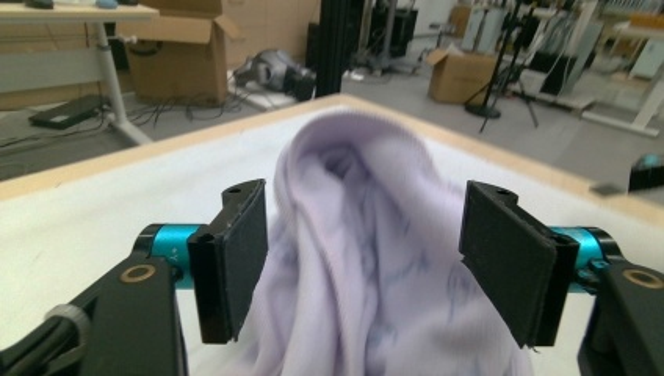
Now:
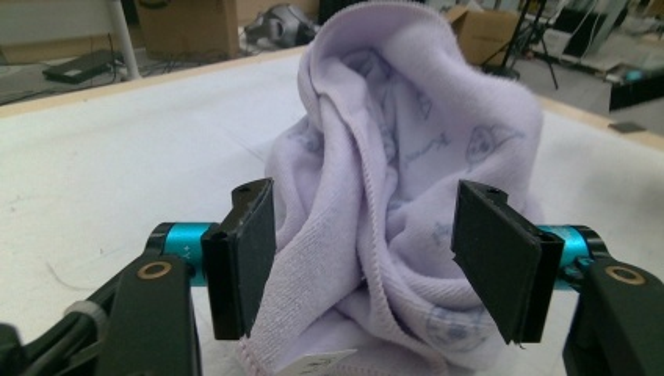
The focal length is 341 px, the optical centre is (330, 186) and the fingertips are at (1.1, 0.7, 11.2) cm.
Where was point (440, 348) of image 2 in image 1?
out of view
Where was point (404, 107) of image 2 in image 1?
[384, 215]
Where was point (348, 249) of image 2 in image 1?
out of view
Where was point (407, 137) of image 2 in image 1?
[387, 250]
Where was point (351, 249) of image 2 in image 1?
out of view
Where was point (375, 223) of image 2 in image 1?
out of view
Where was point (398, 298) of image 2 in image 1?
out of view
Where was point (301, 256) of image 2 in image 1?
out of view
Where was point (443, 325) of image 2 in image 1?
out of view
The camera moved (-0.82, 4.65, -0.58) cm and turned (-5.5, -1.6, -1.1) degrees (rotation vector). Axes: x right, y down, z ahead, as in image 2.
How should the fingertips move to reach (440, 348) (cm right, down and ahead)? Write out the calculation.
Same point in image 1: out of view, so can't triangulate
Depth by eye ≈ 13.2 cm
Right of the camera = (x - centre x) × depth / focal length = (440 - 330) × 13.2 / 341 = 4.3 cm
Down from the camera = (y - centre y) × depth / focal length = (348 - 186) × 13.2 / 341 = 6.3 cm
Offset = (right, down, depth) - fingertips = (4.3, 6.3, 13.2) - (1.1, 0.7, 11.2) = (3.2, 5.6, 2.0) cm
Would the fingertips close on that exact spot? no
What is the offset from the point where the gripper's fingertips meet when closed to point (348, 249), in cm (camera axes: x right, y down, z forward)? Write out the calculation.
Same point in image 1: out of view, so can't triangulate
Depth by eye ≈ 15.0 cm
Right of the camera = (x - centre x) × depth / focal length = (348 - 330) × 15.0 / 341 = 0.8 cm
Down from the camera = (y - centre y) × depth / focal length = (249 - 186) × 15.0 / 341 = 2.8 cm
Offset = (right, down, depth) - fingertips = (0.8, 2.8, 15.0) - (1.1, 0.7, 11.2) = (-0.3, 2.1, 3.8) cm
Would the fingertips close on that exact spot? no
